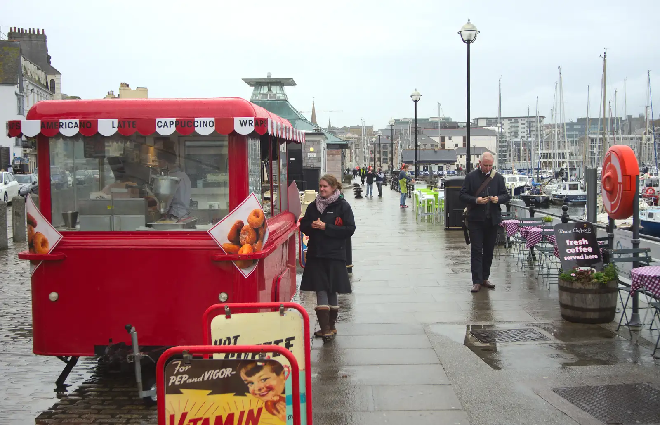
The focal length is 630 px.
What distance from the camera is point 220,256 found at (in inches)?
211

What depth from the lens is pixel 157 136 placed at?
18.5 feet

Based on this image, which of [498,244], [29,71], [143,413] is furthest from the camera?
[29,71]

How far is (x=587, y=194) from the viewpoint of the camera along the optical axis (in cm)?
894

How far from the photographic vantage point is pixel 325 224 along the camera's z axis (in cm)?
671

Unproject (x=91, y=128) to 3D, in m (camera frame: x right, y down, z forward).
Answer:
(-2.06, -0.72, 5.41)

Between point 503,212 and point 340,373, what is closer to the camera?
point 340,373

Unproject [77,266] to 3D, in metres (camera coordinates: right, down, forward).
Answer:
(-2.21, 0.47, 5.50)

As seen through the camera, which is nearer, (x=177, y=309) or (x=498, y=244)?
(x=177, y=309)

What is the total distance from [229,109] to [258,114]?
350mm

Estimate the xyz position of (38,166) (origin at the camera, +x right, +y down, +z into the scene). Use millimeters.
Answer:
(-2655, -416, 5699)

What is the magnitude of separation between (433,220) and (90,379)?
16.0 meters

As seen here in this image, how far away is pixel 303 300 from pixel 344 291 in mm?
2589

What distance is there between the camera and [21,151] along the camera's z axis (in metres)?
59.9

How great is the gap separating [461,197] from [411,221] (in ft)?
39.2

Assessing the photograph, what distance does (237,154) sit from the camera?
5598 mm

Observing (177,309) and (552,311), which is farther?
(552,311)

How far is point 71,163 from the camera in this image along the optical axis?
570cm

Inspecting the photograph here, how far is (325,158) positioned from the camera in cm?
4747

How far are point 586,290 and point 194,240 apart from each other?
450cm

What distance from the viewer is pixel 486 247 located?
31.0 feet

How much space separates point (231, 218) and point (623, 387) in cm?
366

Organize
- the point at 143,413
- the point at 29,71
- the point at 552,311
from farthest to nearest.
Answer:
1. the point at 29,71
2. the point at 552,311
3. the point at 143,413
